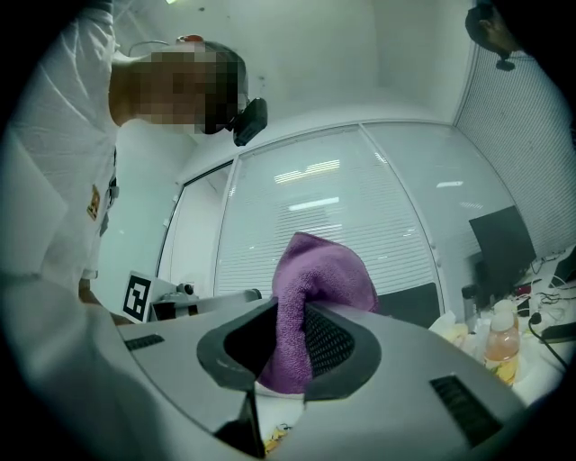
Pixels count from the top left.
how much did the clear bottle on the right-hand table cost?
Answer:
I can't tell the bottle's price from a photo.
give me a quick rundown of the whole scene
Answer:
A gripper in the foreground has a purple cloth between its jaws, in a bright room with glass panels and blinds behind. A person in white wearing a head-mounted device stands on the left, next to a black and white marker. On the right there's a cluttered table with a bottle and cables, and part of another person's head shows at the top right.
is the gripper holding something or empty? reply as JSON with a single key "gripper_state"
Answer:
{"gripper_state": "holding"}
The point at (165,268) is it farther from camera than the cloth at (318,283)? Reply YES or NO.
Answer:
YES
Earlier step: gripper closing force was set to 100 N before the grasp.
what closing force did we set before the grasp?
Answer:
100 N
